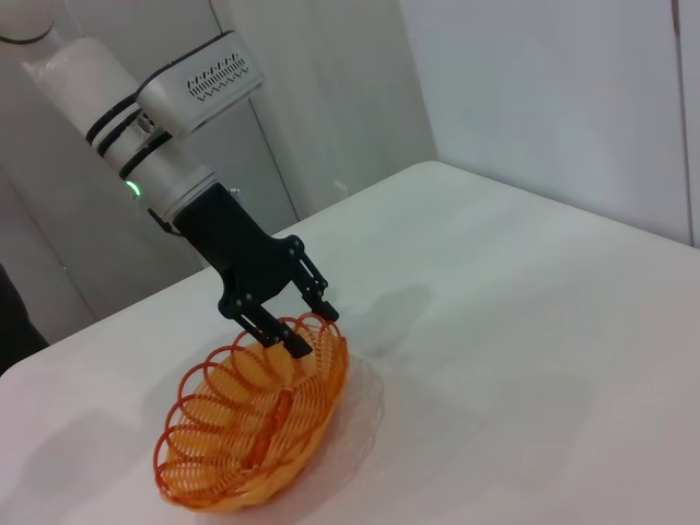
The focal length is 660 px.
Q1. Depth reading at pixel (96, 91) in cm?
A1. 45.6 cm

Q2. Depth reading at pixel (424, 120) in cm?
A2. 93.6 cm

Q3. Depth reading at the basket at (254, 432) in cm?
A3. 49.8 cm

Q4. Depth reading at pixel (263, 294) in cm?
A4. 49.7 cm

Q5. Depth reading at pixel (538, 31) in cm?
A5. 63.5 cm

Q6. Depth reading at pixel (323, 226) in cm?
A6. 85.3 cm

